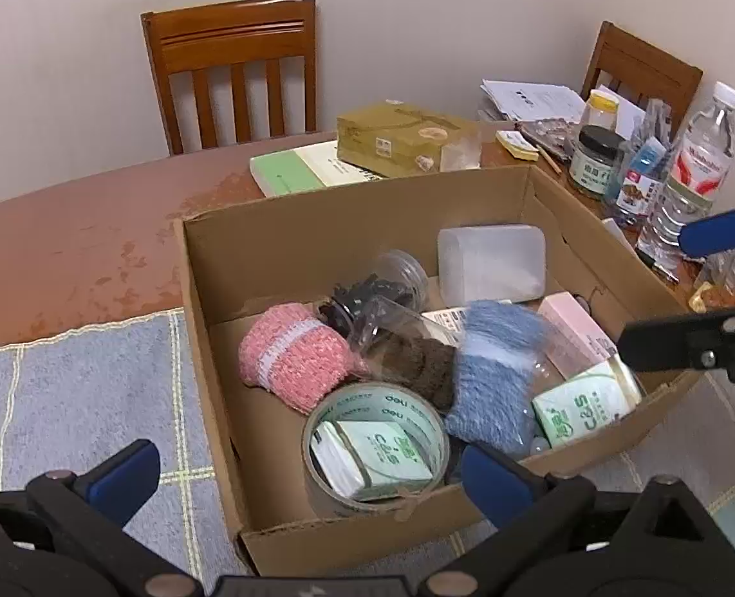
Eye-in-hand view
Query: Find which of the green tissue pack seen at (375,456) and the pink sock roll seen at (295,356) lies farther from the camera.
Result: the pink sock roll
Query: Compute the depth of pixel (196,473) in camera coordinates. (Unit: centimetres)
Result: 25 cm
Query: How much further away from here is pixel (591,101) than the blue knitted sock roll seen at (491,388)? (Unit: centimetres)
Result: 33 cm
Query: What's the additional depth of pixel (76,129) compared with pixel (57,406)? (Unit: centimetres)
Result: 58 cm
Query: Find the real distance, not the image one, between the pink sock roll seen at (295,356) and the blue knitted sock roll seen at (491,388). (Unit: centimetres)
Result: 11 cm
